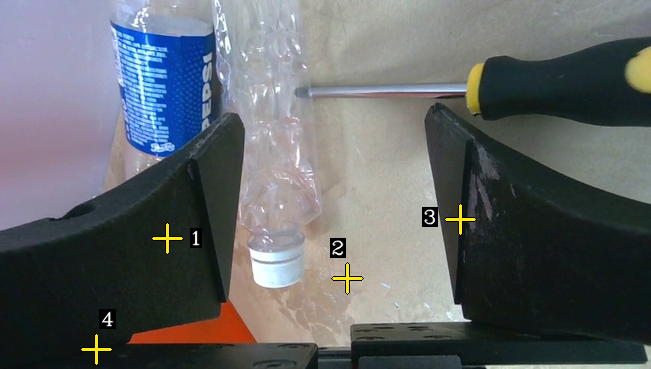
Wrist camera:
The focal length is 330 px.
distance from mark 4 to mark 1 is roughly 1.1in
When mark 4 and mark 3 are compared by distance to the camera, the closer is mark 4.
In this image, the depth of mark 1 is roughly 3.2in.
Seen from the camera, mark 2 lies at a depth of 7.3in.
